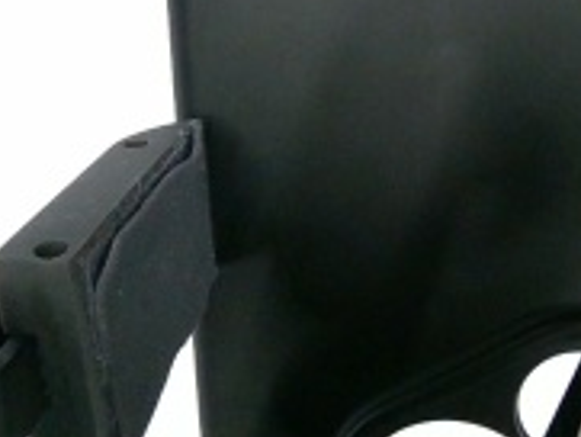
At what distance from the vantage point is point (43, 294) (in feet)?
0.221

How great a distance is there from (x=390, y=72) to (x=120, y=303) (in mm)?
38

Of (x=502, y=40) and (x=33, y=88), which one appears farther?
(x=33, y=88)

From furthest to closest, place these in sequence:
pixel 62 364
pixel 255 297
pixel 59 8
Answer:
pixel 59 8
pixel 255 297
pixel 62 364

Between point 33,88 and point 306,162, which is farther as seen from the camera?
point 33,88

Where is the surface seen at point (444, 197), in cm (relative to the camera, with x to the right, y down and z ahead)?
(1.8, -0.2, 8.2)

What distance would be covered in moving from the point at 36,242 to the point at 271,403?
0.037m

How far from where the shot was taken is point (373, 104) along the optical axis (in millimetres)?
79

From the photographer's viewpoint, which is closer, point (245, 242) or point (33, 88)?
point (245, 242)

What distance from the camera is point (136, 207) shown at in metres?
0.077

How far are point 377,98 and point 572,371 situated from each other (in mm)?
150

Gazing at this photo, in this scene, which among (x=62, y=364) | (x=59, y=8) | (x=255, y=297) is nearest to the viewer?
(x=62, y=364)

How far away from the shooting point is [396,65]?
7.8 cm

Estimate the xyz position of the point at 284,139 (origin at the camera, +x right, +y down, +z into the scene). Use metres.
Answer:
(0.000, -0.009, 0.083)

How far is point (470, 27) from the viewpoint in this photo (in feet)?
0.248

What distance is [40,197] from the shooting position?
0.158 m

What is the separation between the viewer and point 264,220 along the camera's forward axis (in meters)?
0.086

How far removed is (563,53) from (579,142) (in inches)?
0.43

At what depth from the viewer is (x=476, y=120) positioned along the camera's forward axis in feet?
0.257

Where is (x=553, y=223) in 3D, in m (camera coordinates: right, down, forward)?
(0.032, 0.001, 0.081)

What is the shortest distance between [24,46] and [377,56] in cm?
9.7

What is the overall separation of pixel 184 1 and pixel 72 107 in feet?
0.265

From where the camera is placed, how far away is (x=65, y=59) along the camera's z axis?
0.497ft
